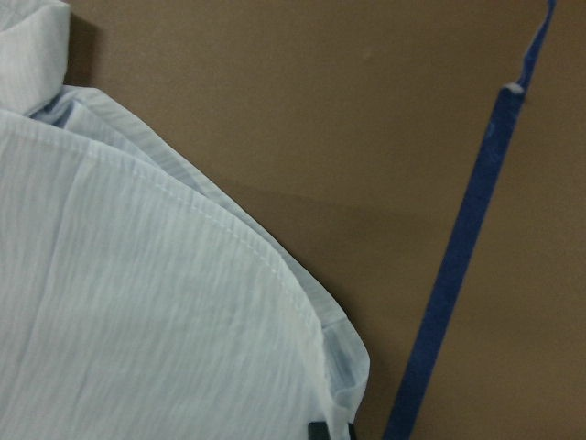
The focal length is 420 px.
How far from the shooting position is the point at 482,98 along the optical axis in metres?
0.168

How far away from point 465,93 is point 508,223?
0.054 m

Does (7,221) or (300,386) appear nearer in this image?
(300,386)

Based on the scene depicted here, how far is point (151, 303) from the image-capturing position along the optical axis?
17.9cm

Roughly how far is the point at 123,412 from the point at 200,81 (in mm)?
146

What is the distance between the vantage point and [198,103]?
18.3cm

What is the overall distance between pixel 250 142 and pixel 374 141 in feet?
0.171

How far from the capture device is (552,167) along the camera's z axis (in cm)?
16.3

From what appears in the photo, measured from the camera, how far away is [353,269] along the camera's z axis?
6.83 inches

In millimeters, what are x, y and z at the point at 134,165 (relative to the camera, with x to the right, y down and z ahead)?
(-68, -23, 181)

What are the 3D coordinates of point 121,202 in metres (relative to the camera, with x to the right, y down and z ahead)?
(-0.074, -0.007, 0.182)

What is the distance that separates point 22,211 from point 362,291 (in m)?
0.152

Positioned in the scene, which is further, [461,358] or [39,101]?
[39,101]

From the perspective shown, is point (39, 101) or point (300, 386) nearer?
point (300, 386)

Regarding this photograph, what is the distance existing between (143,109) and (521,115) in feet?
0.514

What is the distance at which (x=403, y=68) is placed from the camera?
17.2 centimetres

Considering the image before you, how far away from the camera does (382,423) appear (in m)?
0.171

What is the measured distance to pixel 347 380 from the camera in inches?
6.33

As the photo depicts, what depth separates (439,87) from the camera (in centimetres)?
17.0

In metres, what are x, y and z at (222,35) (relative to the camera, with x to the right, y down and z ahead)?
(-0.031, -0.079, 0.182)

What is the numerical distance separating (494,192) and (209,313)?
12.5 centimetres
